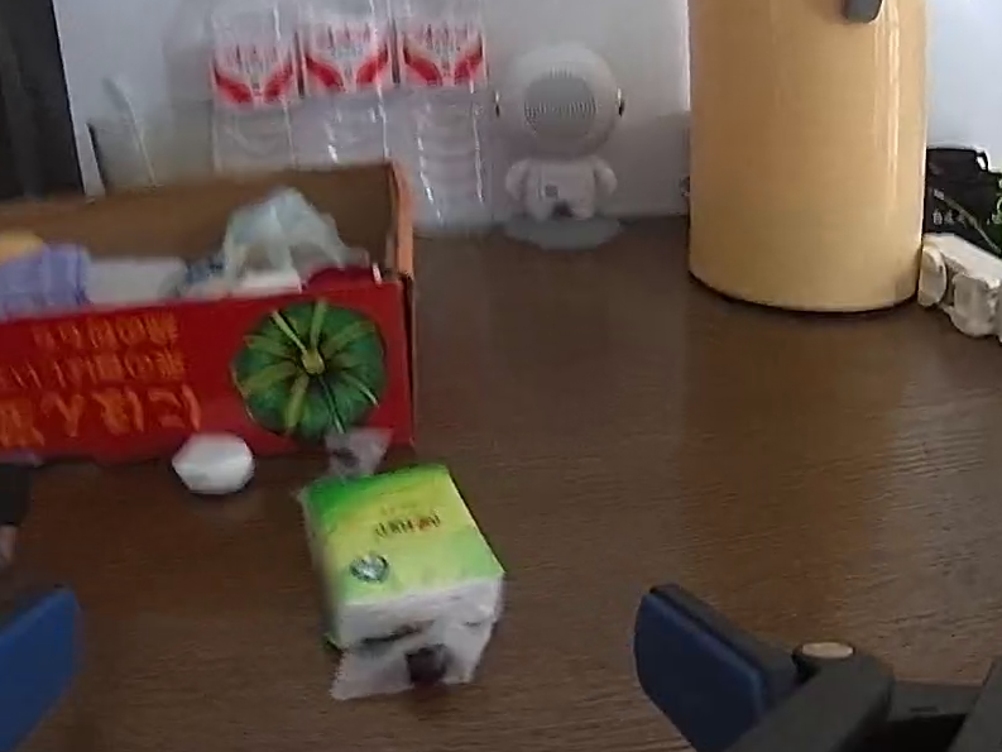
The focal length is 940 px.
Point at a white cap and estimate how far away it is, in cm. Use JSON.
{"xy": [211, 463], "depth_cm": 35.0}
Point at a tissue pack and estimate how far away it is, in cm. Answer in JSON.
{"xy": [404, 551], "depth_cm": 27.2}
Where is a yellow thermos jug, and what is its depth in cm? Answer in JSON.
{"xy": [806, 39], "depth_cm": 41.3}
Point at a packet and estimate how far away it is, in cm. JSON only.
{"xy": [415, 661], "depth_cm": 25.0}
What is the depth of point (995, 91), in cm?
62.4
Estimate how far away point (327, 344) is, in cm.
35.4
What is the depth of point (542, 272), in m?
0.562
